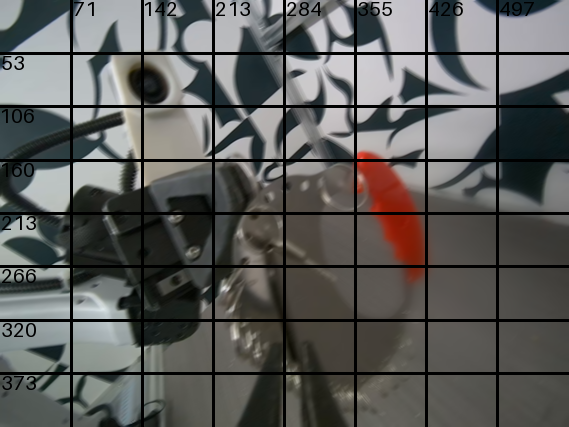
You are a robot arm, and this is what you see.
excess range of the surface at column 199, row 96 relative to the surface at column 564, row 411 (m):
0.39
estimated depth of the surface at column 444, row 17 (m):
0.33
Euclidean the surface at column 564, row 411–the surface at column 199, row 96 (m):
0.78
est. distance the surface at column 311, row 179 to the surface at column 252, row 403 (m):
0.08
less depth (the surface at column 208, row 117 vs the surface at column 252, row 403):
surface at column 252, row 403
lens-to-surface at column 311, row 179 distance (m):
0.11
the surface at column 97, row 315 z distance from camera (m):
0.24
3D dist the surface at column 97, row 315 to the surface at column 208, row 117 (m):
0.52
